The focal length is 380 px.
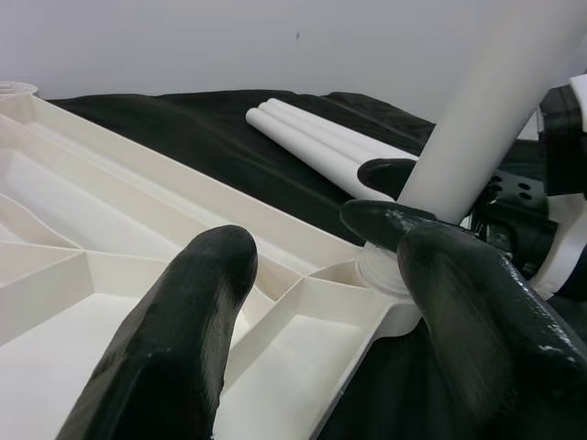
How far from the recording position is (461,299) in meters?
0.07

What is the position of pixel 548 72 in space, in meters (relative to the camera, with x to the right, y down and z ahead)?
(0.100, -0.060, 0.150)

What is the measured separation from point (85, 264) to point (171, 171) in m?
0.12

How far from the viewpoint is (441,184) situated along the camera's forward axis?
0.18 m

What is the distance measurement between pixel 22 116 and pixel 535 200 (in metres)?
0.48

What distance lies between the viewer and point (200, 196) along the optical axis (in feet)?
0.99

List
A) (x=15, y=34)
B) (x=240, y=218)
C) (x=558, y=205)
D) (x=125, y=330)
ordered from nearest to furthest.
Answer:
(x=125, y=330)
(x=558, y=205)
(x=240, y=218)
(x=15, y=34)

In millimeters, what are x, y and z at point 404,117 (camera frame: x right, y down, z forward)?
(210, -210, 760)

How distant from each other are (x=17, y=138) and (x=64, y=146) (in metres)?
0.07

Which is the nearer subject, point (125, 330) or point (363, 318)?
point (125, 330)

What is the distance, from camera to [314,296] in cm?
22.6

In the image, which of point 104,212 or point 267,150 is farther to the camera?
point 267,150

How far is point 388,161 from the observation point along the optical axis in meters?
0.24

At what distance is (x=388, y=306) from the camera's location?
200 mm

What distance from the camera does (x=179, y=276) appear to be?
0.07m

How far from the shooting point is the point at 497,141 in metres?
0.17

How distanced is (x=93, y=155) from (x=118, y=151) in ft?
0.12

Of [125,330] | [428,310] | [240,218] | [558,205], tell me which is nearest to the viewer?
[125,330]

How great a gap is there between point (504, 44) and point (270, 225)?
0.594 feet

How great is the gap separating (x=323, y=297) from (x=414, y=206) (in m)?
0.08

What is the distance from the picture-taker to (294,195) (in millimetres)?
414

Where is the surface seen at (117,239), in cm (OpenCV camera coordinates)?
(-14.1, 1.5, 28.1)

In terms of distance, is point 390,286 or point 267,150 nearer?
point 390,286
